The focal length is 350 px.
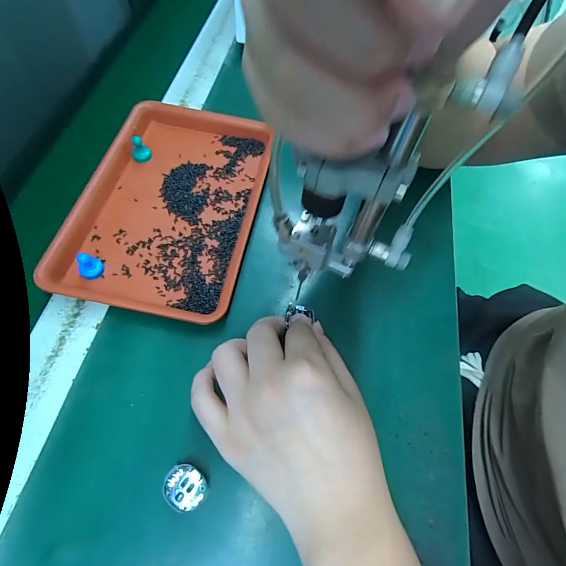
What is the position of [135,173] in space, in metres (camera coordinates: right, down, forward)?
(-0.152, -0.113, 0.356)

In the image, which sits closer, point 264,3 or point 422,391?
point 264,3

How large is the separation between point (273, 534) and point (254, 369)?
4.50 inches

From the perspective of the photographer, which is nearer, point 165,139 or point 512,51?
point 512,51

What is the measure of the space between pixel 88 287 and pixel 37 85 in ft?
4.075

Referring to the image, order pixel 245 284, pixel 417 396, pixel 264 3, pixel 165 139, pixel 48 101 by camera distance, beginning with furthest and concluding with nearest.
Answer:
pixel 48 101 > pixel 165 139 > pixel 245 284 > pixel 417 396 > pixel 264 3

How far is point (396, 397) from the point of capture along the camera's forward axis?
0.267 meters

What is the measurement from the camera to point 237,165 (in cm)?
37.0

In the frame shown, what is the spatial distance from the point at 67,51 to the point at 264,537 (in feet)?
4.561

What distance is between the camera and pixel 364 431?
0.199m

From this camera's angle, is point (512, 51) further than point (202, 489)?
No

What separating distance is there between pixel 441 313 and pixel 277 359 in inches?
6.68

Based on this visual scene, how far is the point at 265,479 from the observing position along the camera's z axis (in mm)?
198

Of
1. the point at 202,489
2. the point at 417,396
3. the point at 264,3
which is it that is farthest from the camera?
the point at 417,396

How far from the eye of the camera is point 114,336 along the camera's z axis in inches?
11.05

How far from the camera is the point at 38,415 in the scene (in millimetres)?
248

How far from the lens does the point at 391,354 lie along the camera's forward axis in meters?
0.279

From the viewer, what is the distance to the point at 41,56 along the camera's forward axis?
1059 millimetres

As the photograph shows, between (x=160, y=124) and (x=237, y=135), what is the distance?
8.7cm

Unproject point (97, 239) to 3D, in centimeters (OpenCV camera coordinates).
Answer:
(-16.9, -3.9, 31.5)

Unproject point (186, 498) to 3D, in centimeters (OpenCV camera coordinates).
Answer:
(-6.3, 14.0, 22.4)

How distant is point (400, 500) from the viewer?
23.6 centimetres

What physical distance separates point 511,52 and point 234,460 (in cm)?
23.0
